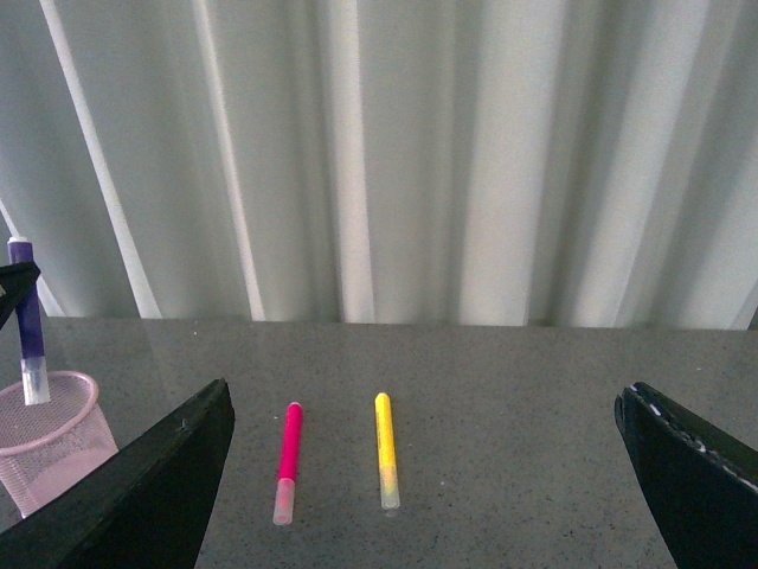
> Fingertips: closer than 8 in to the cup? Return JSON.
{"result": false}
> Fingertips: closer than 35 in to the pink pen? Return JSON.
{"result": true}
